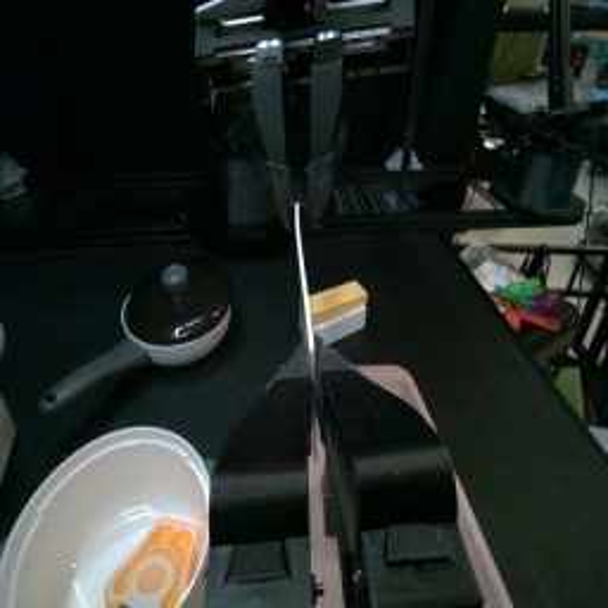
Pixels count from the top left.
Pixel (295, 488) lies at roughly 2.8 in from the camera.
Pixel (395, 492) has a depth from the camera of 2.8 in.
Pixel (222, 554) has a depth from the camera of 2.7 in.
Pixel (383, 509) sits 2.8 in from the camera.
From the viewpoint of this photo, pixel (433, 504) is 2.8 in away.
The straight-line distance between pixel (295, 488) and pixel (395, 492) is 0.8 in.
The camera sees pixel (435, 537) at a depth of 2.8 in.
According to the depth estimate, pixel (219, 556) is 2.7 in from the camera.
